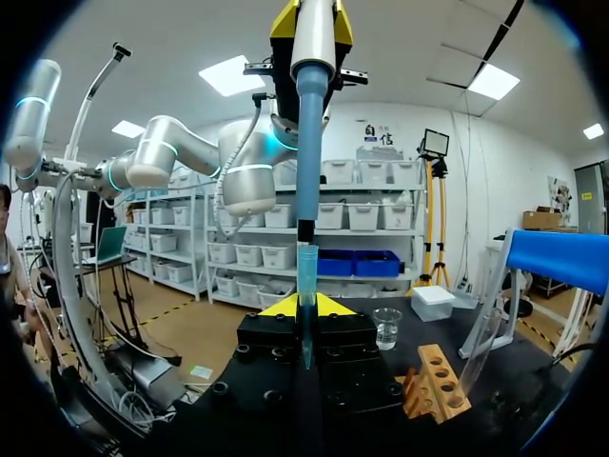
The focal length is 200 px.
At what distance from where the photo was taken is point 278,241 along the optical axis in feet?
7.97

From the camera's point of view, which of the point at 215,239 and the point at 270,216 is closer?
the point at 270,216

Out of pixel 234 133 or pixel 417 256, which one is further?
pixel 417 256

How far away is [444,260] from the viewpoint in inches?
80.54

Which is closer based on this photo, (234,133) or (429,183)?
(234,133)

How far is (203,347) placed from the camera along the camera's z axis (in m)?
1.24

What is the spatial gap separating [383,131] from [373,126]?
153mm

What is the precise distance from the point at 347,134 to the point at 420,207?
124.2 centimetres

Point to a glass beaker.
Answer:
(385, 327)

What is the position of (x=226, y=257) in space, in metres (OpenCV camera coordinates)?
(-0.912, 0.389, 2.090)

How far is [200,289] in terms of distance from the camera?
7.330 feet

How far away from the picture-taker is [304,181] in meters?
0.09

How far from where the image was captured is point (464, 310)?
0.44 metres

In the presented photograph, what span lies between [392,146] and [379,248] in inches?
49.68

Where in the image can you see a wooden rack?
(433,382)

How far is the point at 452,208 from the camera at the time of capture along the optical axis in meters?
2.03

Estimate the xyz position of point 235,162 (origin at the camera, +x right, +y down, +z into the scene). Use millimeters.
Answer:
(-123, -102, 312)

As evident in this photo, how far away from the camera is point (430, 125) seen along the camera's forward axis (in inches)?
82.26

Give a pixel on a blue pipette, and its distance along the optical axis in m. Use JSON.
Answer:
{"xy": [307, 143], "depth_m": 0.084}

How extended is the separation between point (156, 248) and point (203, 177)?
54.90 inches
